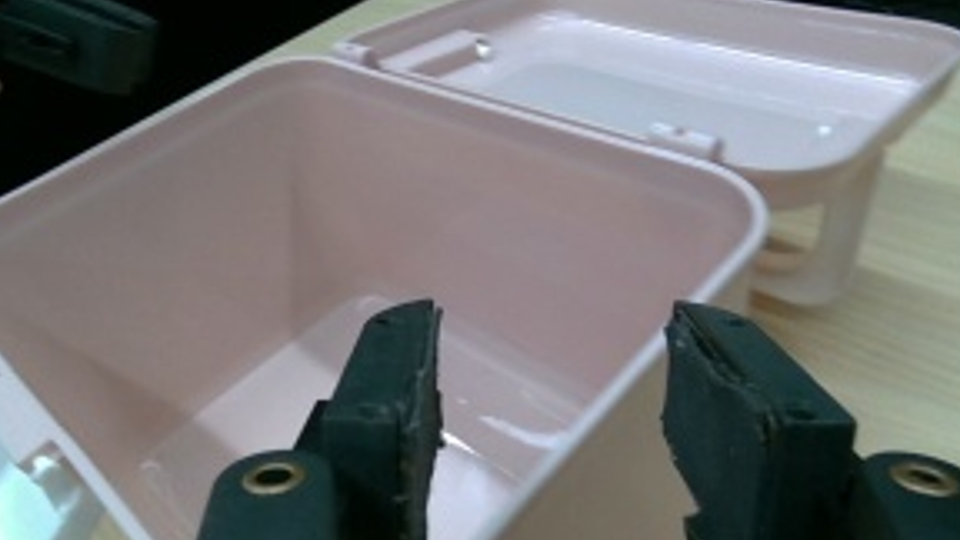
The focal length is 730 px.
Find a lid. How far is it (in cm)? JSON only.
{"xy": [771, 88], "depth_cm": 30.6}
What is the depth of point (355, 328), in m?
0.36
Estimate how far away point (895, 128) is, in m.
0.24
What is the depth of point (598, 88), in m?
0.32
